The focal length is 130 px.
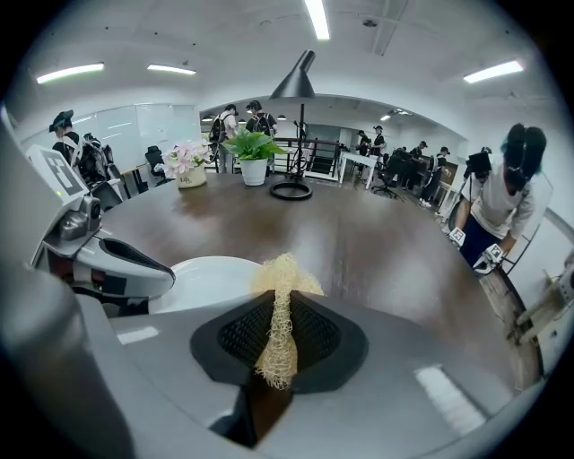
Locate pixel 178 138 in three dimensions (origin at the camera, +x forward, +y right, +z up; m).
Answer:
(2.821, -3.034, 2.480)

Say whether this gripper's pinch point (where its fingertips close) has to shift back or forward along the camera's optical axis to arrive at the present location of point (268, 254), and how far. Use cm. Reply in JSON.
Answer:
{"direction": "forward", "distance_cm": 9.9}

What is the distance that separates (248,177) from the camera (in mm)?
456

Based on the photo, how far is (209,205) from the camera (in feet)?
1.10

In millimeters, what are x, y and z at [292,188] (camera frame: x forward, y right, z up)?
(457, 25, 129)

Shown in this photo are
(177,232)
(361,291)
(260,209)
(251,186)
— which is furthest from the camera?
(251,186)

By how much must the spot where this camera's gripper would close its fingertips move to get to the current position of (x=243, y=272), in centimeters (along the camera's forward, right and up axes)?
(5.7, -4.6, -0.7)

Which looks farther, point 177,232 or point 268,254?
point 177,232

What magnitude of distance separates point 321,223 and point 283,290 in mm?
205

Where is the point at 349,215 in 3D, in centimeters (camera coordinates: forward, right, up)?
(32.2, 16.1, 2.7)

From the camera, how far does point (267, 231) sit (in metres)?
0.25

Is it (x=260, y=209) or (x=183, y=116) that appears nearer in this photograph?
(x=260, y=209)

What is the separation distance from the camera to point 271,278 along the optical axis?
11.8 cm

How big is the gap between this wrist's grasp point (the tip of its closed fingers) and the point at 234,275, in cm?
7.8

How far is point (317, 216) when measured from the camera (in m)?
0.31

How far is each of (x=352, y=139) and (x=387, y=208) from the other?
4.39m

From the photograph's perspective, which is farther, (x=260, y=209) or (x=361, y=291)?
(x=260, y=209)

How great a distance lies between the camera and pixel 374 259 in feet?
0.66

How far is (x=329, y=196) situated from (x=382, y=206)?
0.18 m

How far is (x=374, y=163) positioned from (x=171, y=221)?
3.56 meters

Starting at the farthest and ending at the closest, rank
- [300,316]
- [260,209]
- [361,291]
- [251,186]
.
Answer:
1. [251,186]
2. [260,209]
3. [361,291]
4. [300,316]

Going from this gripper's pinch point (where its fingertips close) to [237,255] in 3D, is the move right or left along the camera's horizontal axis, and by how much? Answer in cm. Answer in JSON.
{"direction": "left", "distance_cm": 6.7}

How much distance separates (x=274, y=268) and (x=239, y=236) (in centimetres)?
13.8

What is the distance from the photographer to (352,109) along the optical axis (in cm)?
298.9

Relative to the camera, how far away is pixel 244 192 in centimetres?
42.1

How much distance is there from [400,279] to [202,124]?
5.35 metres

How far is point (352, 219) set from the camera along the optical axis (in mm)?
307
